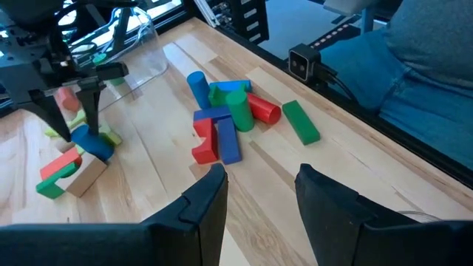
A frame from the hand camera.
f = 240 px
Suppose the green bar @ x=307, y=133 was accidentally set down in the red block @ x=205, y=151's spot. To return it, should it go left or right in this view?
right
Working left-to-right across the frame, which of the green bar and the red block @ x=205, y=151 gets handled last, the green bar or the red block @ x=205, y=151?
the green bar
